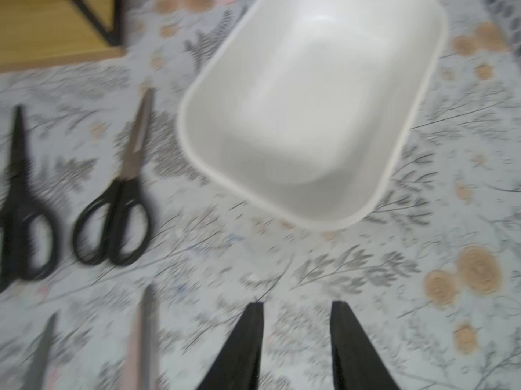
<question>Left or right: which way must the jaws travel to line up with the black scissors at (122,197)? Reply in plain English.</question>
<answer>That's left.</answer>
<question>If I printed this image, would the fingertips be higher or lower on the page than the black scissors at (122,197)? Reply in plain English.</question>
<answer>The fingertips are lower in the image.</answer>
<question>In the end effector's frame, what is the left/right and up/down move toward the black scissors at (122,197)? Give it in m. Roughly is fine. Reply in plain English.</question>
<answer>It's 0.16 m left and 0.03 m down.</answer>
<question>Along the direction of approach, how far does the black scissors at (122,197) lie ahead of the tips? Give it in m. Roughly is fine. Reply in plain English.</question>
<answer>0.13 m forward.</answer>
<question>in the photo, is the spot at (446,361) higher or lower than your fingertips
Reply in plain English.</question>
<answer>The spot at (446,361) is lower in the photo.</answer>
